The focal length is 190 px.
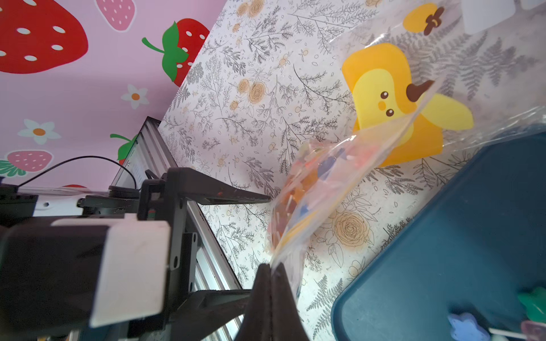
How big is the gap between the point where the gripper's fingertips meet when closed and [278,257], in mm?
9

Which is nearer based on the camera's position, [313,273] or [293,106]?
[313,273]

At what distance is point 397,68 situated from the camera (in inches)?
7.98

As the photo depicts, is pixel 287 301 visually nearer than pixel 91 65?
Yes

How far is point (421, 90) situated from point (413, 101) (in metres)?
0.012

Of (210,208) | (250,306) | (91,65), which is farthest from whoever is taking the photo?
(91,65)

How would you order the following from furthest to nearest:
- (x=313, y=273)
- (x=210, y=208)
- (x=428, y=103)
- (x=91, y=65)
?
(x=91, y=65) > (x=210, y=208) > (x=313, y=273) > (x=428, y=103)

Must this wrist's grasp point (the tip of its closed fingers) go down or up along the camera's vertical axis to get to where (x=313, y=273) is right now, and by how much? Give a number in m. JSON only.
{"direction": "down", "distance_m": 0.077}

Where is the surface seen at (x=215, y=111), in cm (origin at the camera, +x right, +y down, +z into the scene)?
(-11.6, -11.0, 40.8)

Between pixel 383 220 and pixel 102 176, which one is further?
pixel 102 176

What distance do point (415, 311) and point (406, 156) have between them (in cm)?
14.3

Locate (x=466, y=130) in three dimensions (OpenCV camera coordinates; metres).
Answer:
(0.193, -0.033, 0.187)

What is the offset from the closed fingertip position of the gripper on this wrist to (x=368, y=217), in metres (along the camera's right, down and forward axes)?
(0.115, 0.005, 0.128)

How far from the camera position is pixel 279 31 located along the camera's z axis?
1.137 ft

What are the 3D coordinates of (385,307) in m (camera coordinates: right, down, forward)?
(0.121, 0.138, 0.200)

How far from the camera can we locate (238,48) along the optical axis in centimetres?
40.1

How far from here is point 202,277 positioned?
1.137 feet

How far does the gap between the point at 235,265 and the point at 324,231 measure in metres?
0.161

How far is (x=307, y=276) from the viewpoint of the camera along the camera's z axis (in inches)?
9.83

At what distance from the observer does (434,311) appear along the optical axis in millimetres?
179

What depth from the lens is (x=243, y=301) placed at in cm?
14.2

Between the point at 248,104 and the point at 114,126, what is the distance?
42.8 cm

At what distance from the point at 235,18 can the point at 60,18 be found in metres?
0.333

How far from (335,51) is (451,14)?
4.96 inches

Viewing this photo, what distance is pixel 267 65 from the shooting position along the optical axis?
0.349m

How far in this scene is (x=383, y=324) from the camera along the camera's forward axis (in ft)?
0.651

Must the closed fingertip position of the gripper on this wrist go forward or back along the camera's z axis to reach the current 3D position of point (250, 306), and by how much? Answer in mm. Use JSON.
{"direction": "back", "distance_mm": 27}
